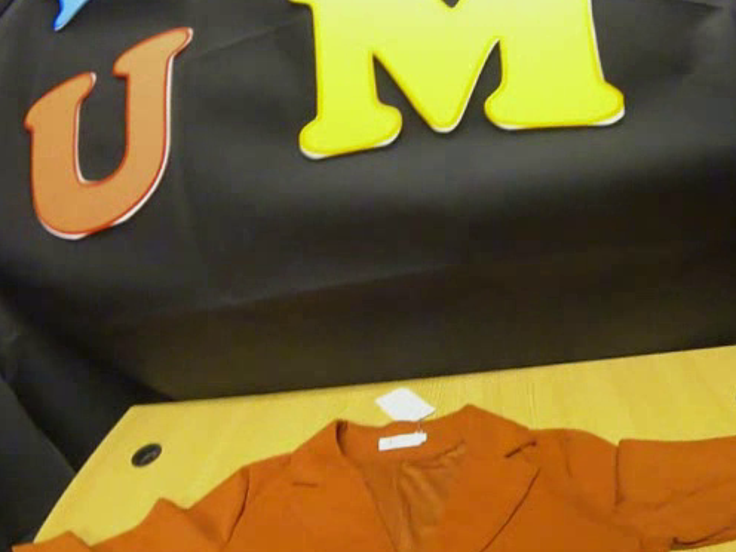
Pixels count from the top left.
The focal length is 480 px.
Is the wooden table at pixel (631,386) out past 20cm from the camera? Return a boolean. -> true
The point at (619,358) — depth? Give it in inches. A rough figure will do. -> 22in
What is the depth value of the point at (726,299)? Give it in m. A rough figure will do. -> 0.49m
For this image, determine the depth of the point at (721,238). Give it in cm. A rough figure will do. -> 46cm
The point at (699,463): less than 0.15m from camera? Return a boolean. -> false
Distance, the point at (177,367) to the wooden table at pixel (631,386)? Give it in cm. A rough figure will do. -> 66cm
